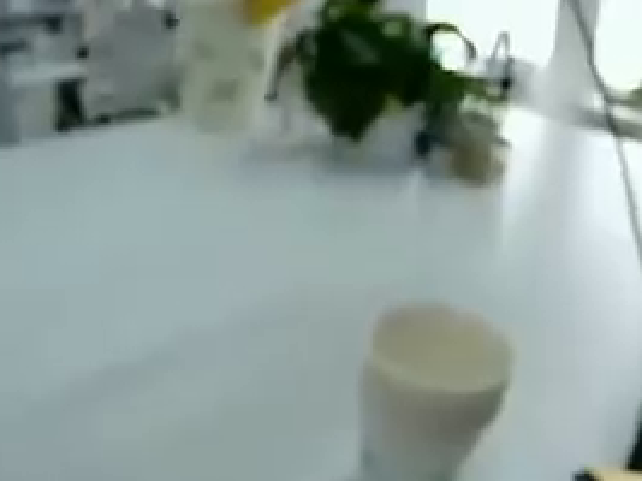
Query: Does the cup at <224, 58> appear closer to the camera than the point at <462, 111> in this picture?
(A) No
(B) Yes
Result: (B)
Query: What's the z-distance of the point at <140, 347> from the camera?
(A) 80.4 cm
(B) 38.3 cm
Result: (B)
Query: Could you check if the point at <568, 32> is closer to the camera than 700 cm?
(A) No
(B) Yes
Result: (B)
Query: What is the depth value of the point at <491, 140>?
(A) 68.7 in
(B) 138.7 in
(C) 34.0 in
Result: (C)
